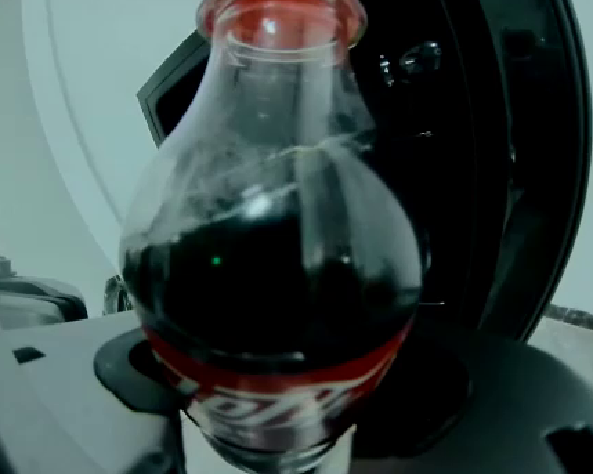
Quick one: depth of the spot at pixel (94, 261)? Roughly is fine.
66 cm
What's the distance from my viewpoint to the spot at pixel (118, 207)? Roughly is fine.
51 cm
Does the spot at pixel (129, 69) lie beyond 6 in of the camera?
Yep
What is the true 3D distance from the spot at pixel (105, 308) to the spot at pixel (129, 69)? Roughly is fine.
91 cm
